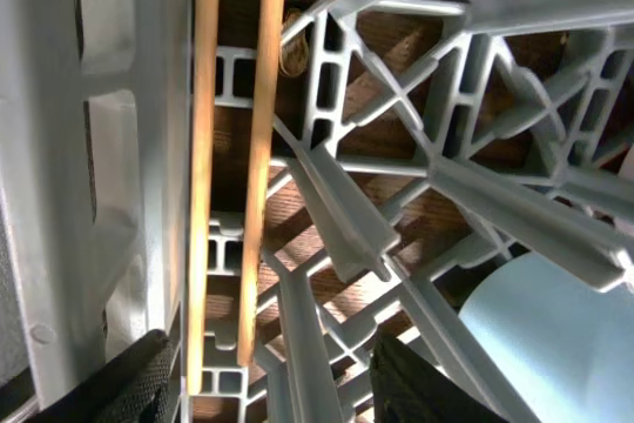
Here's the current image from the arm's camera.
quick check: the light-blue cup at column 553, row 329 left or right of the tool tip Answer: right
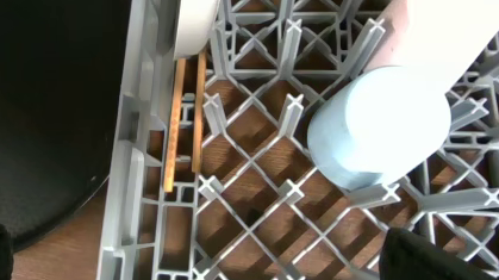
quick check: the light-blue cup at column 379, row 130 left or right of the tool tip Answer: right
